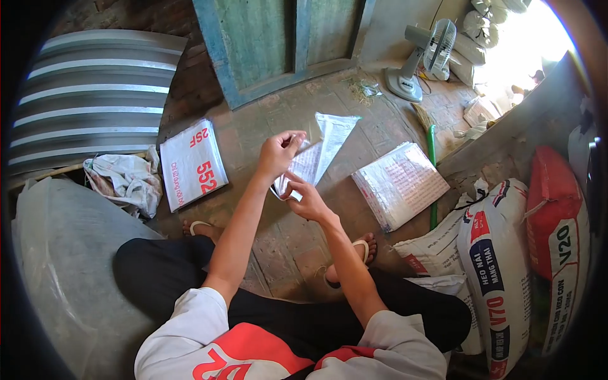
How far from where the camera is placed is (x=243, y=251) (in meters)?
0.362

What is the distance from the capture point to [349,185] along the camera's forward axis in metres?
0.778

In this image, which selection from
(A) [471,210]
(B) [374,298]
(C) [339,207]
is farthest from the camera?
(C) [339,207]

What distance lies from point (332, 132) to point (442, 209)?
2.104 ft

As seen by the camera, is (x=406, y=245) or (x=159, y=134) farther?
(x=159, y=134)

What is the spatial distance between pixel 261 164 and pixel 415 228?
0.700 m

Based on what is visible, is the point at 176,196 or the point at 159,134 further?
the point at 159,134

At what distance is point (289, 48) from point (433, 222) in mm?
1011

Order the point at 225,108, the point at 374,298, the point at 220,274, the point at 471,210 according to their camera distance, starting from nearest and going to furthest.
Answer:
the point at 220,274 < the point at 374,298 < the point at 471,210 < the point at 225,108

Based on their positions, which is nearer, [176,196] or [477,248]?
[477,248]

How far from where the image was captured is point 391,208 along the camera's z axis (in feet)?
2.190

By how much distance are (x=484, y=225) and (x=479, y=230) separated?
2.1 cm

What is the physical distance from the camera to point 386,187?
27.08 inches

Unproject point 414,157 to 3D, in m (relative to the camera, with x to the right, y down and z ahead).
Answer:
(0.462, -0.134, 0.733)

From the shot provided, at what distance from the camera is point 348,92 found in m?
0.930

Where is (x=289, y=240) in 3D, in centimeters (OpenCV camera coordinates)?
(-6.4, 19.3, 70.3)

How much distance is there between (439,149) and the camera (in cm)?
85.0

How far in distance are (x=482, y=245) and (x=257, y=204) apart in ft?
1.758

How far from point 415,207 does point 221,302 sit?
27.43 inches

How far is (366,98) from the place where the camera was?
91.5 cm

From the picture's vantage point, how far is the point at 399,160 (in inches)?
28.72

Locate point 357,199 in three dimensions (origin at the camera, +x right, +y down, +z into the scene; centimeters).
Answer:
(20.5, 4.6, 76.8)

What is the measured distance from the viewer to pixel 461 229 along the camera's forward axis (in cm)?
42.5
